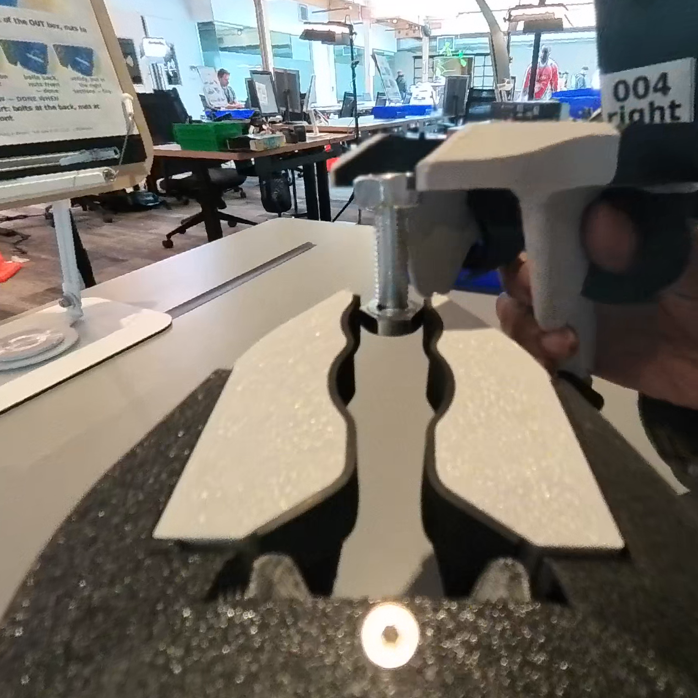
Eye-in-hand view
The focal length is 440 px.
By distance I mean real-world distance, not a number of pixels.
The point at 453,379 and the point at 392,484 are 21.1 cm apart.
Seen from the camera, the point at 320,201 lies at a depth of 359.5 cm.
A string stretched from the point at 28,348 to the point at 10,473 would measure 17.0 cm.
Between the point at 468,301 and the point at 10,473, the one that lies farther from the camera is the point at 468,301.
